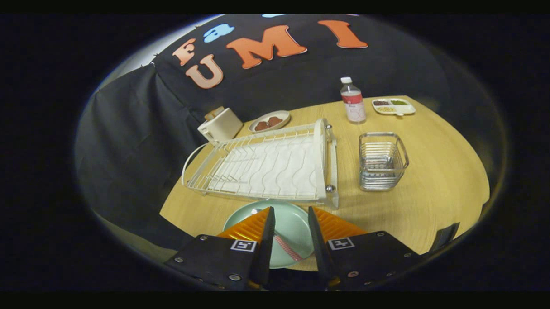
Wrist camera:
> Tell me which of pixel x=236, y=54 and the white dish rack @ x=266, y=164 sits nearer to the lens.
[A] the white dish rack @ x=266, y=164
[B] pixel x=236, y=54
[A]
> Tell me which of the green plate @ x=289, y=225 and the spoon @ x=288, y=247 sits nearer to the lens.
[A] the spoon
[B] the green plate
[A]
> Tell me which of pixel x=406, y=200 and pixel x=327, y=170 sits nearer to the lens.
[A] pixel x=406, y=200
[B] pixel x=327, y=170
[A]
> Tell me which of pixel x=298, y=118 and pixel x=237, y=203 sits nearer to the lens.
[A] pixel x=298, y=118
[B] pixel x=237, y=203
[B]
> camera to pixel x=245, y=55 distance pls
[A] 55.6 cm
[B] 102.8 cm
[A]
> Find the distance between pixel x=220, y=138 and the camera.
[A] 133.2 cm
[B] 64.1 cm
[B]
